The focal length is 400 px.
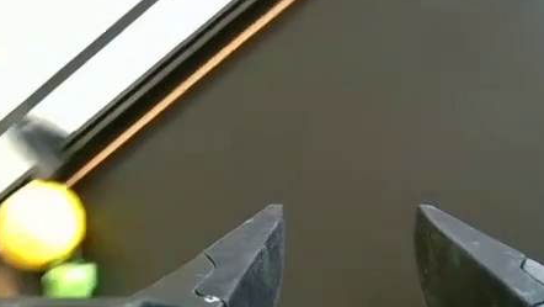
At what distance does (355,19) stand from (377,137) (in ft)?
0.364

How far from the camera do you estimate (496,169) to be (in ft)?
0.837

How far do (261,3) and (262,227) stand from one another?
1.012 feet

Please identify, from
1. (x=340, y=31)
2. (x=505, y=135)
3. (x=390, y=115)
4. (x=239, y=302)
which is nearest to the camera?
(x=239, y=302)

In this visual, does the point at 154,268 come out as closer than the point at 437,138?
No

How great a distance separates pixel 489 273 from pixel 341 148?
0.230m

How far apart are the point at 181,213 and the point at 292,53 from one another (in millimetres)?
160

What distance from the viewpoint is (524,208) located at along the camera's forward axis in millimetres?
241

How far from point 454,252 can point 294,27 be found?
300mm

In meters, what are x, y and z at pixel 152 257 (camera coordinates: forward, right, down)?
(0.313, -0.091, 0.079)

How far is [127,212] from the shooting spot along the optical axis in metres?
0.334

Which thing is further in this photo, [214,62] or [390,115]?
[214,62]

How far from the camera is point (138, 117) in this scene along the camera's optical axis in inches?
14.27

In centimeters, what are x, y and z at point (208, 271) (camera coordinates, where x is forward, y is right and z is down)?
(7.2, -1.1, 2.1)

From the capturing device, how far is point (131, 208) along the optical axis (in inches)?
13.17

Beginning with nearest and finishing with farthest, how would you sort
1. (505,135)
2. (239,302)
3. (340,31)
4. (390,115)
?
(239,302) → (505,135) → (390,115) → (340,31)

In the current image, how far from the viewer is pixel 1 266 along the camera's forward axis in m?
0.322

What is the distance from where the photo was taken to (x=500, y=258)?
0.239 feet

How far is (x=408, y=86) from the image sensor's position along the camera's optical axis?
0.296 metres

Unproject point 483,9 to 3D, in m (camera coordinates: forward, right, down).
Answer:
(0.300, 0.166, -0.113)

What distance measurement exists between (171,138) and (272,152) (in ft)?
0.305

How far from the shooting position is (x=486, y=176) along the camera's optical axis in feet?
0.838

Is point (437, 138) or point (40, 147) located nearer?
point (437, 138)
